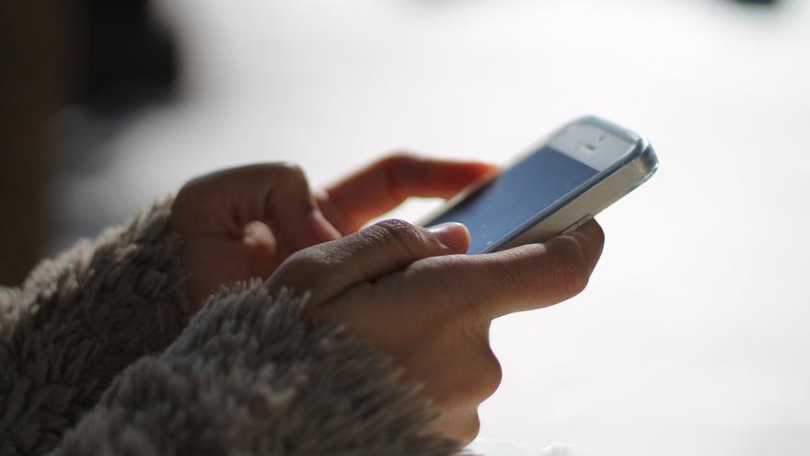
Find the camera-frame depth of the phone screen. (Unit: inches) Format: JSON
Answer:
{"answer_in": 16.8}
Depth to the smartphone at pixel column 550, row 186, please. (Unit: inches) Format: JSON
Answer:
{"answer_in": 16.4}
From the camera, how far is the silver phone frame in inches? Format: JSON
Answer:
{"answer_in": 15.4}
